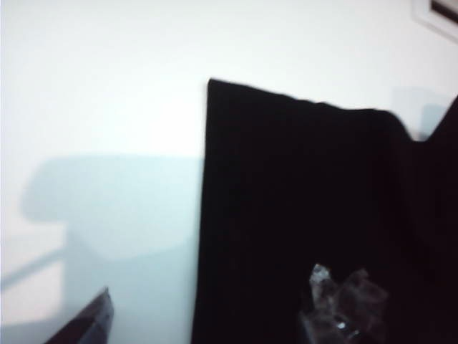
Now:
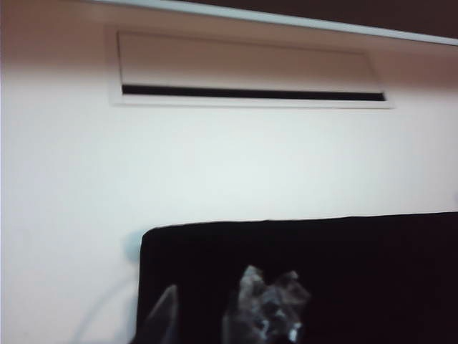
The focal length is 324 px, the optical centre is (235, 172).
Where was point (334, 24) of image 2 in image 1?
out of view
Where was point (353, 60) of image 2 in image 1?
out of view
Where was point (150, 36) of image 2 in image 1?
out of view
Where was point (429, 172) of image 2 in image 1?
out of view
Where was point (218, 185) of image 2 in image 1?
out of view
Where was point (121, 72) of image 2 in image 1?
out of view
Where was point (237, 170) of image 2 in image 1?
out of view
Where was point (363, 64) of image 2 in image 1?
out of view
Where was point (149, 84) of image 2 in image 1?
out of view
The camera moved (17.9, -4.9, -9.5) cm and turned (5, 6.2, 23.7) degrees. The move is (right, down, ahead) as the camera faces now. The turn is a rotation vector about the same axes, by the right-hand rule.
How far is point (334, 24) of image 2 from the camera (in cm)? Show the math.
Match in image 1: out of view, so can't triangulate
Estimated depth ~ 50.6 cm
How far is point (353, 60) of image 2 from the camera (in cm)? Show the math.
Match in image 1: out of view, so can't triangulate
Estimated depth ~ 49.7 cm
